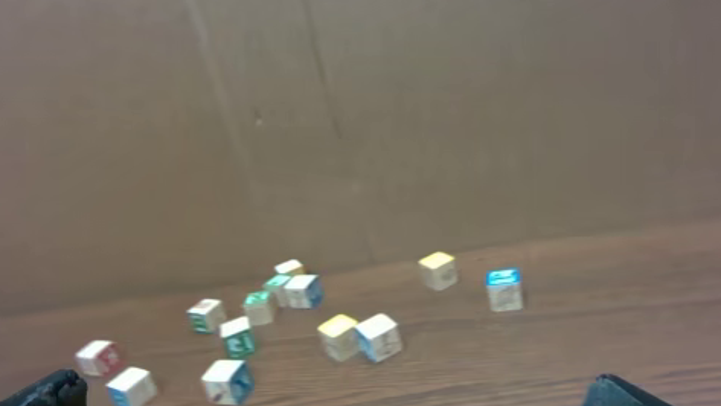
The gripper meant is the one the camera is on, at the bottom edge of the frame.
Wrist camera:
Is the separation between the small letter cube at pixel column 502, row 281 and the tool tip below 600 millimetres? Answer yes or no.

yes

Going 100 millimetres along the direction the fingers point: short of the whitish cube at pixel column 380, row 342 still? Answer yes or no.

yes

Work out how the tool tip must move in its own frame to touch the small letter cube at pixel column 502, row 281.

right 147 millimetres / down 185 millimetres / forward 338 millimetres

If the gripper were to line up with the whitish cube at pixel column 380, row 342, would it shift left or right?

right

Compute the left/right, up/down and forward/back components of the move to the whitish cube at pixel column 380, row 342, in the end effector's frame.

right 28 millimetres / down 225 millimetres / forward 296 millimetres

